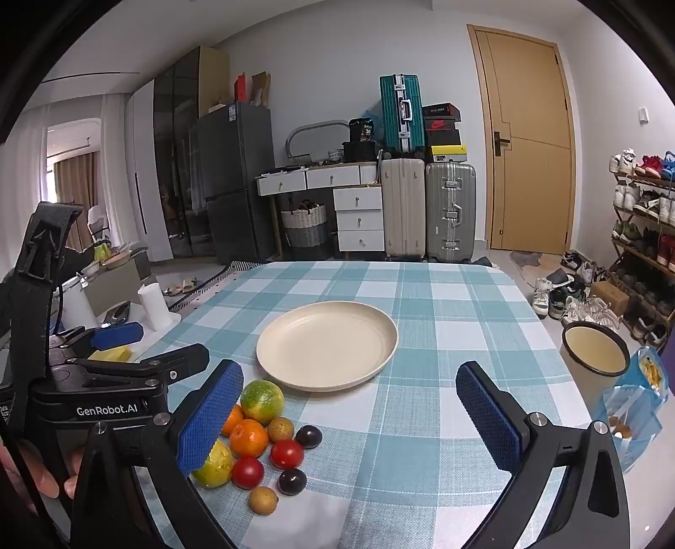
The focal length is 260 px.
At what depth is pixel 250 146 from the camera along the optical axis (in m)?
1.816

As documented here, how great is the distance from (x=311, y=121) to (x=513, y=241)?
7.155ft

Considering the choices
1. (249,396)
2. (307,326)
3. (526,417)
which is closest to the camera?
(526,417)

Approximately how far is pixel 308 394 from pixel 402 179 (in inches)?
66.12

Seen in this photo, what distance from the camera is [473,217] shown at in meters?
1.623

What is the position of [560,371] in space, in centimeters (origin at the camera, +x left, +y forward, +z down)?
(-28.6, 25.2, 10.8)

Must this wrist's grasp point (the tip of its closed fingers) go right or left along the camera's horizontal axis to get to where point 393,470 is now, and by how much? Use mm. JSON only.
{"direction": "right", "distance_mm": 39}

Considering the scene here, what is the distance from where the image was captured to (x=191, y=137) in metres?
1.917

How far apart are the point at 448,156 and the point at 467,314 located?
1546 millimetres

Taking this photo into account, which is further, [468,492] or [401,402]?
[401,402]

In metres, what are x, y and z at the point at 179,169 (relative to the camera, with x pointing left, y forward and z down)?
(1.830, 2.102, -1.315)

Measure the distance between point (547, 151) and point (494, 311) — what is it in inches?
94.57

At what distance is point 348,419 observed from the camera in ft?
0.846

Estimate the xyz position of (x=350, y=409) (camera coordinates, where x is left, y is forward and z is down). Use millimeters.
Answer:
(-1, 270, 132)

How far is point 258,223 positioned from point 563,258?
9.401 ft

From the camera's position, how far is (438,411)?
0.254m

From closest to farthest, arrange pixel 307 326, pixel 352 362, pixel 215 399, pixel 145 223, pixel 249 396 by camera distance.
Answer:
pixel 215 399 → pixel 249 396 → pixel 352 362 → pixel 307 326 → pixel 145 223

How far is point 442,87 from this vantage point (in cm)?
161.9

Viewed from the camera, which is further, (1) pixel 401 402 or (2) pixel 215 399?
(1) pixel 401 402

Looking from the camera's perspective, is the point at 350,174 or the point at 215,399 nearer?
the point at 215,399

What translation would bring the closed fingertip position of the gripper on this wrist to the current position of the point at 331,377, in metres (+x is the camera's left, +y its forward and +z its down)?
(0.024, 0.181, 0.070)

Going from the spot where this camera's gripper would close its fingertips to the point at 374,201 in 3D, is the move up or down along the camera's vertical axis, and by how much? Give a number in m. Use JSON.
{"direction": "up", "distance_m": 0.682}

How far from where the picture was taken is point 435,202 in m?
1.653

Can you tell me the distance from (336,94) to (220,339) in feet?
7.610

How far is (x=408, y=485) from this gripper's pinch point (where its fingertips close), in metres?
0.153

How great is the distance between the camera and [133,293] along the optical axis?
0.984 metres

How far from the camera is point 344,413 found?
266 mm
